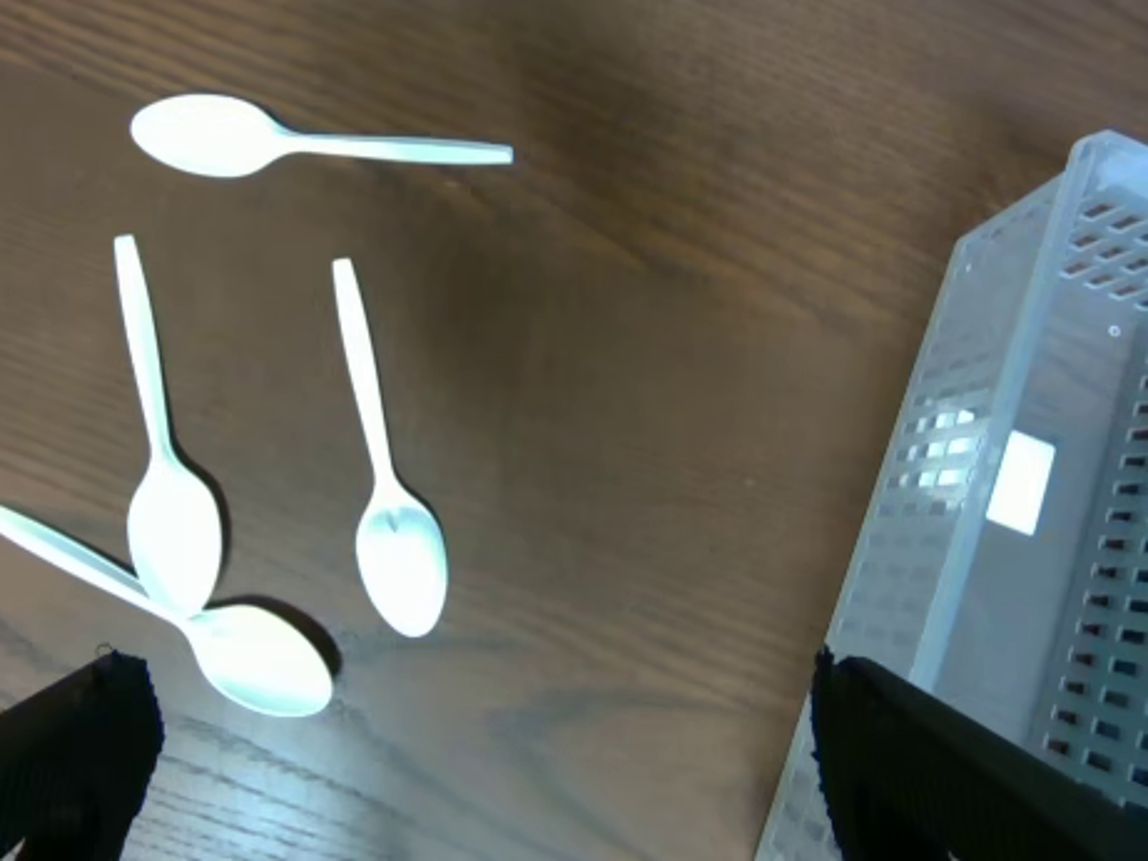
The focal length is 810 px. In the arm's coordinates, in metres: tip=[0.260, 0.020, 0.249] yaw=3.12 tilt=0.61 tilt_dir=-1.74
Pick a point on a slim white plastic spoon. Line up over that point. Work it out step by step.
Slim white plastic spoon: at (262, 665)
Going straight down, the gripper lands at: (413, 575)
Error right in the picture ≈ -0.062 m
Error up in the picture ≈ -0.037 m
Picture right, in the arm's axes = (cos(yaw), sin(yaw)) = (cos(3.12), sin(3.12)) = (-1.000, 0.022)
Picture up, in the arm's axes = (-sin(yaw), cos(yaw)) = (-0.022, -1.000)
Move = error right * picture right + error up * picture up = -0.062 * (-1.000, 0.022) + (-0.037) * (-0.022, -1.000) = (0.063, 0.036) m
Target = tip + move = (0.260, 0.020) + (0.063, 0.036) = (0.323, 0.056) m
Length of the move = sqrt(0.063^2 + 0.036^2) = 0.073 m
Lined up to begin with (within 0.02 m)? 0.073 >= 0.02, so no
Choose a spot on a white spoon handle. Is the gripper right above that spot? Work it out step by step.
White spoon handle: at (130, 272)
Going straight down, the gripper lands at: (413, 575)
Error right in the picture ≈ -0.129 m
Error up in the picture ≈ 0.131 m
Picture right, in the arm's axes = (cos(yaw), sin(yaw)) = (cos(3.12), sin(3.12)) = (-1.000, 0.022)
Picture up, in the arm's axes = (-sin(yaw), cos(yaw)) = (-0.022, -1.000)
Move = error right * picture right + error up * picture up = -0.129 * (-1.000, 0.022) + 0.131 * (-0.022, -1.000) = (0.126, -0.134) m
Target = tip + move = (0.260, 0.020) + (0.126, -0.134) = (0.386, -0.114) m
Length of the move = sqrt(0.126^2 + (-0.134)^2) = 0.184 m
Lined up (within 0.02 m)? 0.184 >= 0.02, so no
